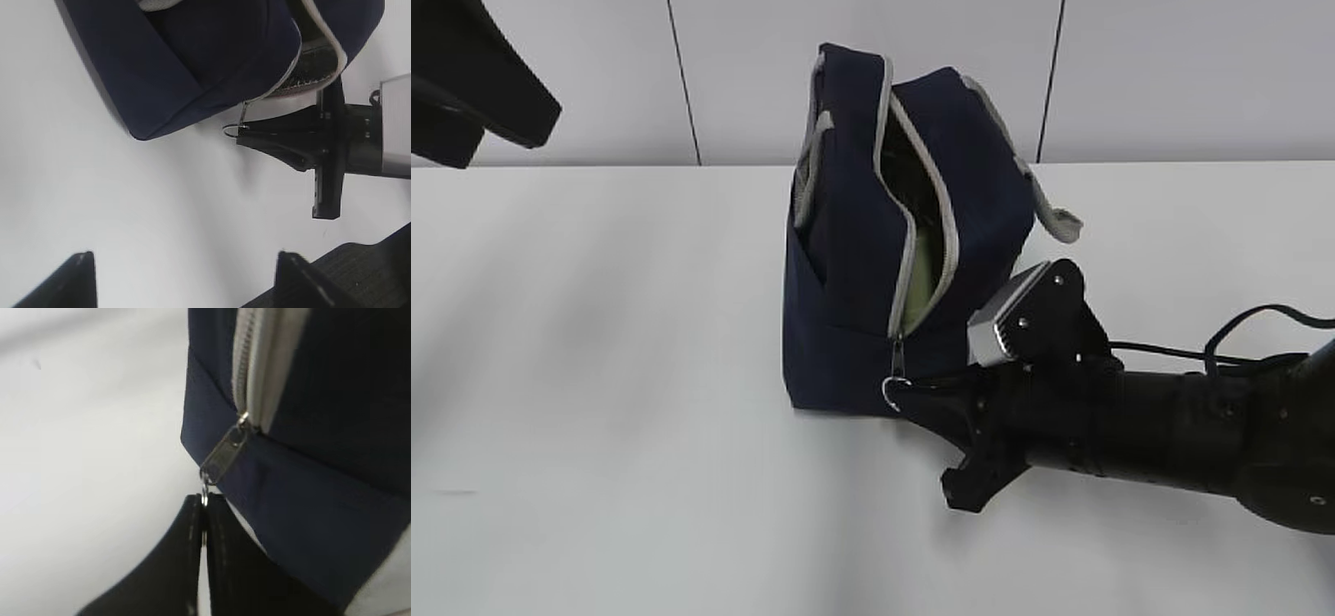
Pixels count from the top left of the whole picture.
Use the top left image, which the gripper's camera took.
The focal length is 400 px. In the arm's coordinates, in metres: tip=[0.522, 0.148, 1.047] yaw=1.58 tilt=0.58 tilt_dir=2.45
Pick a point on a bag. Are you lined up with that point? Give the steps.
Bag: at (188, 66)
Spot straight below the gripper: (59, 225)
Offset right in the picture ~ 0.074 m
Offset up in the picture ~ 0.123 m
Picture right, in the arm's axes = (cos(yaw), sin(yaw)) = (cos(1.58), sin(1.58)) = (-0.009, 1.000)
Picture up, in the arm's axes = (-sin(yaw), cos(yaw)) = (-1.000, -0.009)
Move = offset right * picture right + offset up * picture up = 0.074 * (-0.009, 1.000) + 0.123 * (-1.000, -0.009) = (-0.124, 0.073) m
Target = tip + move = (0.522, 0.148) + (-0.124, 0.073) = (0.398, 0.221) m
Distance to move = sqrt((-0.124)**2 + 0.073**2) = 0.144 m
Lined up (within 0.02 m)? 0.144 >= 0.02, so no
